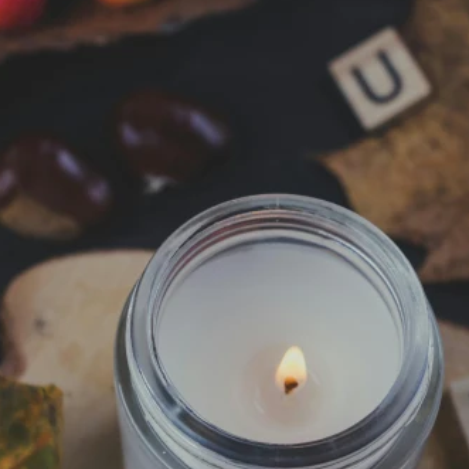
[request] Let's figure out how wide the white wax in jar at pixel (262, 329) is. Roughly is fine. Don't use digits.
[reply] five centimetres
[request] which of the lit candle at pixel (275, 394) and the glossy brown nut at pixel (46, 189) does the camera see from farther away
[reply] the glossy brown nut
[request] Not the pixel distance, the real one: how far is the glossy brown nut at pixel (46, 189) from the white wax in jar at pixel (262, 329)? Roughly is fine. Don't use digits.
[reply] nine centimetres
